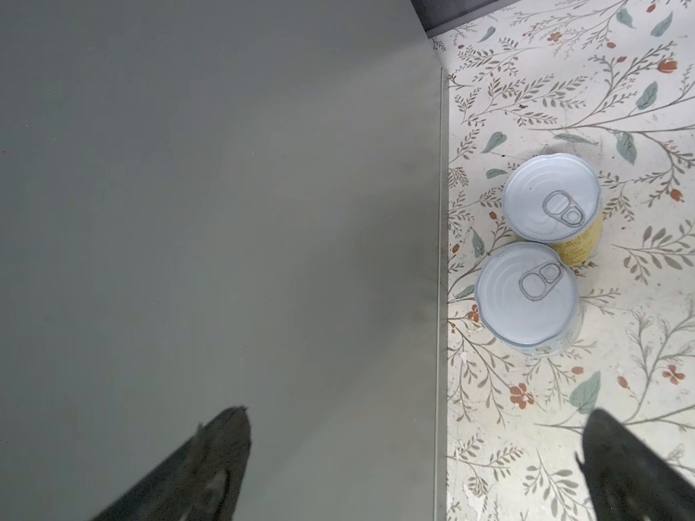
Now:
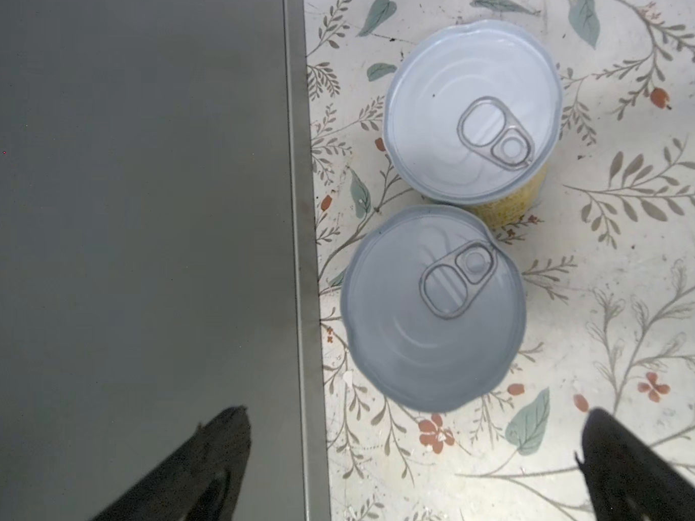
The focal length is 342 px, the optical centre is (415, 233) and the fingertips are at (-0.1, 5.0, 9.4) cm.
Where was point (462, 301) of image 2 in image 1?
[542, 291]
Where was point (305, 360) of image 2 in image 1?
[440, 342]
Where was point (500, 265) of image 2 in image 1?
[564, 274]
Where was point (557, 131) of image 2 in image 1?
[600, 209]
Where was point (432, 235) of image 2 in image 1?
[526, 258]
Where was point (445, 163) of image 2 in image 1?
[535, 222]
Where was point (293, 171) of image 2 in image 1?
[439, 227]
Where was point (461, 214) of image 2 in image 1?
[543, 247]
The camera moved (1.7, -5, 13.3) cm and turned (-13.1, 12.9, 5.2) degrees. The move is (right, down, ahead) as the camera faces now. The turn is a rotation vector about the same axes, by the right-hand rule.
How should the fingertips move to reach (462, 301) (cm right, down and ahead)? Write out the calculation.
Match in image 1: (542, 291)
Lens distortion: small
Corrected for the turn = (542, 291) rotated by (13.1, -12.9, -5.2) degrees = (460, 203)
Parallax in y = 203 − 301 = -98 px
Pixels from centre = 203 − 233 = -30 px
Depth = (focal length × move down − pixels from centre × move ahead) / parallax = (342 × (-5) − (-30) × 13.3) / (-98) = (-1710 − (-399)) / (-98) = -1311 / (-98) = 13.4 cm
Right of the camera ≈ 1.9 cm
Down from the camera ≈ 2.5 cm
Offset = (right, down, depth) − fingertips = (1.9, 2.5, 13.4) − (-0.1, 5.0, 9.4) = (2.0, -2.5, 4.0) cm
Between the fingers? no
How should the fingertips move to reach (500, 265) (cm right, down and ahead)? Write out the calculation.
Match in image 1: (564, 274)
Lens distortion: small
Corrected for the turn = (564, 274) rotated by (13.1, -12.9, -5.2) degrees = (479, 186)
Parallax in y = 186 − 265 = -79 px
Pixels from centre = 186 − 233 = -47 px
Depth = (focal length × move down − pixels from centre × move ahead) / parallax = (342 × (-5) − (-47) × 13.3) / (-79) = (-1710 − (-625.1)) / (-79) = -1084.9 / (-79) = 13.7 cm
Right of the camera = (x − centre x) × depth / focal length = (500 − 415) × 13.7 / 342 = 3.4 cm
Down from the camera = (y − centre y) × depth / focal length = (265 − 233) × 13.7 / 342 = 1.3 cm
Offset = (right, down, depth) − fingertips = (3.4, 1.3, 13.7) − (-0.1, 5.0, 9.4) = (3.5, -3.7, 4.3) cm
Between the fingers? no
